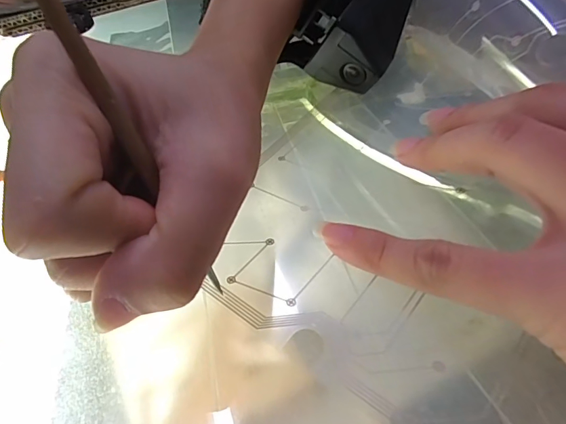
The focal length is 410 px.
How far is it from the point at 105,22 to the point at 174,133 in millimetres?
258

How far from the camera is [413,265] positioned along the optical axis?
0.11m

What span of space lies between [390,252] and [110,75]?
0.275 feet

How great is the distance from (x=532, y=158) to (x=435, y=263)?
32mm

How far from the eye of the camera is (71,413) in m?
0.10

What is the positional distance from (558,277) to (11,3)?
0.36 meters

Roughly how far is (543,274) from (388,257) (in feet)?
0.11

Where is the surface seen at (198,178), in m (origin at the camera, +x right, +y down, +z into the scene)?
(-0.020, -0.008, 0.092)

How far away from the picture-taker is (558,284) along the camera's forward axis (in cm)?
9.1

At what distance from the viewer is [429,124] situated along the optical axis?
16.3 cm

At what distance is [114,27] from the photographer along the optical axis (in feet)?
0.94

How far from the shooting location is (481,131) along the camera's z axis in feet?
0.39

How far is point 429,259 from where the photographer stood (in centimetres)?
10.9

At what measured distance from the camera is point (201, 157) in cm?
9.4

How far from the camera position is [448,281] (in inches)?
4.12

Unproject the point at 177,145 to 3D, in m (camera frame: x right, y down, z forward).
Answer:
(-0.025, -0.016, 0.093)

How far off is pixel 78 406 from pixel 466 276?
103mm

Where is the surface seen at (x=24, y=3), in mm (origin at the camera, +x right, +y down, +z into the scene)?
(-196, -158, 281)
